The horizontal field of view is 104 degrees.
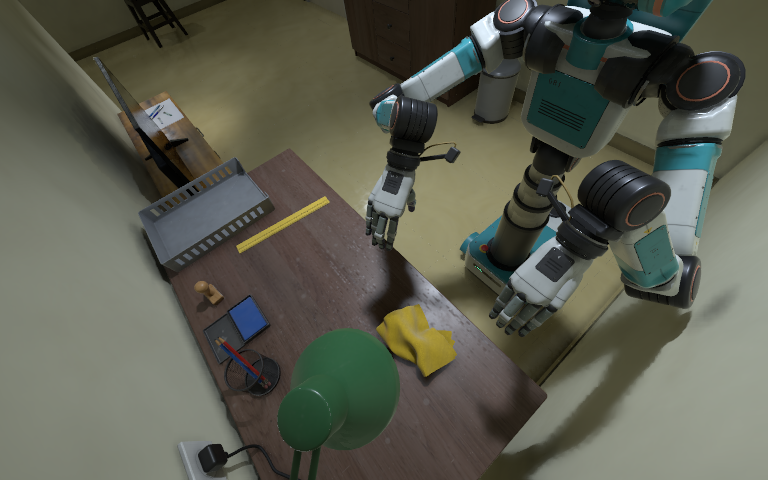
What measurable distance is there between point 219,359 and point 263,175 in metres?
0.62

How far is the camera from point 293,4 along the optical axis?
3.78m

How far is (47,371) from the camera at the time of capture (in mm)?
380

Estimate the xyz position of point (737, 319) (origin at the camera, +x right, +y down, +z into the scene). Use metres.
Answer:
(0.516, 0.116, 0.443)

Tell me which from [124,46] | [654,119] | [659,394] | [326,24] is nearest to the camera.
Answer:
[659,394]

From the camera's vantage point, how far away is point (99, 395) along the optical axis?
0.42 metres

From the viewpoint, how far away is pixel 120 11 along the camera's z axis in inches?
139.57

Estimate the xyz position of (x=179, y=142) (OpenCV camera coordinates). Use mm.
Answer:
(-1165, -555, 1728)

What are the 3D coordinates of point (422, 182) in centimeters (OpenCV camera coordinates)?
(25.3, -37.7, 199.0)

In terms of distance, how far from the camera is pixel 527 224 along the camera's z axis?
1105 millimetres

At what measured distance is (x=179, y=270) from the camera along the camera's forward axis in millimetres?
890

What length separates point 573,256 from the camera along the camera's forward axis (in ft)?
1.36

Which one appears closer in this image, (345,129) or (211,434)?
(211,434)

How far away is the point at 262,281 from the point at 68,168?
60.2 centimetres

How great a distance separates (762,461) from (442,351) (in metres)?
0.47

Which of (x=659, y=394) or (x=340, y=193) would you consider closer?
(x=659, y=394)

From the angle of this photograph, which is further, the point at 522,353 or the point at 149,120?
the point at 149,120

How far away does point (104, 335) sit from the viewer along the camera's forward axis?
51.2 centimetres

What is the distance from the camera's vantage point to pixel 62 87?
1.31 metres

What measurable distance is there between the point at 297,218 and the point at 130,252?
44.1cm

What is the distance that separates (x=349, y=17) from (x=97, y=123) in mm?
2118

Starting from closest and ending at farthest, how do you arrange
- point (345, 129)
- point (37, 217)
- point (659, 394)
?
point (659, 394)
point (37, 217)
point (345, 129)

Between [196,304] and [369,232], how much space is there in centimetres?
55.8
